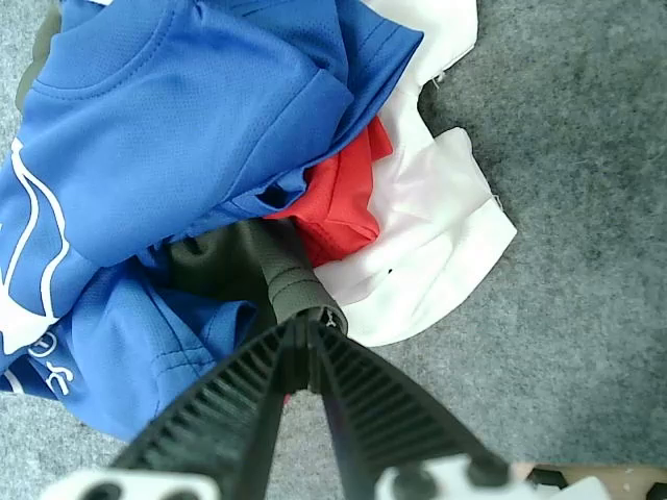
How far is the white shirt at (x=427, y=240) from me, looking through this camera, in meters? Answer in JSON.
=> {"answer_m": 0.197}
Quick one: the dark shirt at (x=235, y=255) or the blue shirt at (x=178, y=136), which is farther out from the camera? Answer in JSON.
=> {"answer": "dark shirt"}
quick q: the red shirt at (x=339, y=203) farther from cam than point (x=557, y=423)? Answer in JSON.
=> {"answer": false}
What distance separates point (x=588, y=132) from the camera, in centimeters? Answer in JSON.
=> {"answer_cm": 22.2}
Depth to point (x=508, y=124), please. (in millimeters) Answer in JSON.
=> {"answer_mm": 231}
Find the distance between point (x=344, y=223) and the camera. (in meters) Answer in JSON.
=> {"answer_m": 0.187}
